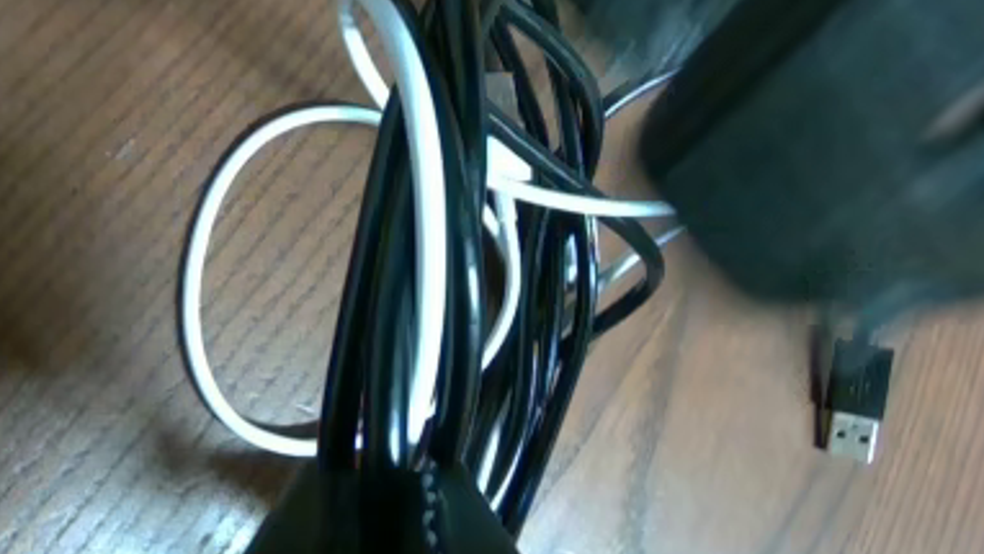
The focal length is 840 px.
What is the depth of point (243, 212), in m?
0.16
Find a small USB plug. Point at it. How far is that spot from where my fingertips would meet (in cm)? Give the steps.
Where the fingertips would meet: at (375, 508), depth ~ 9.5 cm
Small USB plug: at (861, 362), depth ~ 25.1 cm
Ahead = object depth - fingertip depth = 25.1 - 9.5 = 15.6 cm
Right of the fingertips ~ 14.5 cm
Down from the fingertips ~ 1.2 cm
Total distance = sqrt(ahead**2 + right**2 + down**2) = sqrt(15.6**2 + 14.5**2 + 1.2**2) = 21.3 cm
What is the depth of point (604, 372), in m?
0.20
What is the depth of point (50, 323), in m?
0.14
